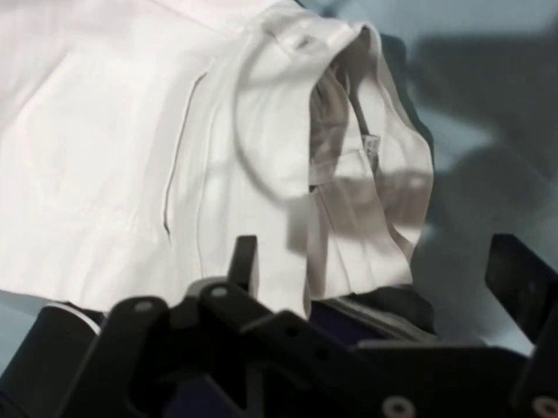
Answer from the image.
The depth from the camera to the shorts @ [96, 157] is 334 millimetres.
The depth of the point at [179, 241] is 306 millimetres.
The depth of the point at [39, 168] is 330 millimetres.
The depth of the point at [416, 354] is 93 millimetres.
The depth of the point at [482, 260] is 305 millimetres.
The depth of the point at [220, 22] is 324 millimetres.
